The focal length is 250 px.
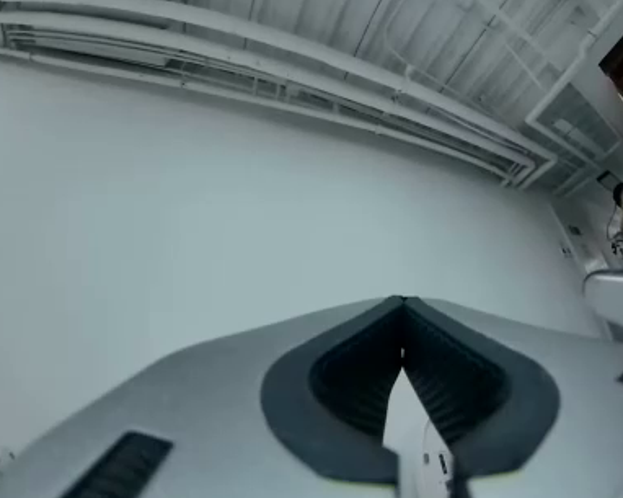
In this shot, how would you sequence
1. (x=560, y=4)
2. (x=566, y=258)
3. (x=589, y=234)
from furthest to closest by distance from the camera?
1. (x=589, y=234)
2. (x=566, y=258)
3. (x=560, y=4)

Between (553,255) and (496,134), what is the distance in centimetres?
120.3

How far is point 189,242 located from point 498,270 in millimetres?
1664

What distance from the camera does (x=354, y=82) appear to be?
1411 millimetres

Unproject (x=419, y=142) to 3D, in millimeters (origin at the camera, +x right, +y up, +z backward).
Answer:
(721, 717, -1462)

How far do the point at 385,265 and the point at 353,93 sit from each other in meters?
0.969

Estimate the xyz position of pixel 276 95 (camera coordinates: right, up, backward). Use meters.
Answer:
(-0.265, 0.899, -1.353)

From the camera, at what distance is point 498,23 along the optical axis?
0.818m

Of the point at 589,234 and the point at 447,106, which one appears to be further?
the point at 589,234

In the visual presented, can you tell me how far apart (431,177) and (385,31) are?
106.1cm

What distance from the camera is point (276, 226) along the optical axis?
1146 mm

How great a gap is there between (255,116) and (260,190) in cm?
56.2

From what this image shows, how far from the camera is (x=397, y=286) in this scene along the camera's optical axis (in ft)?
3.691

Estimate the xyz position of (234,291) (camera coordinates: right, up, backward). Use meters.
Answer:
(-0.291, -0.162, -0.992)

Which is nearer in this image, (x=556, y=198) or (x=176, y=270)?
(x=176, y=270)

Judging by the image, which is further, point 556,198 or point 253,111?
point 556,198

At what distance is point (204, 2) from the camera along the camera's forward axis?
1074mm

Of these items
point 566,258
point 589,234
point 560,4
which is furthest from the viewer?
point 589,234

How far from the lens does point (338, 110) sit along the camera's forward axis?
136.4 cm

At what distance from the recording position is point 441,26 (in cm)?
97.0

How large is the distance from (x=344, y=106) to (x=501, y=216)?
4.883ft

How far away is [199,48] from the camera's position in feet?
3.481

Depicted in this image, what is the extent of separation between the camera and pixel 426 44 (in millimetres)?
1105
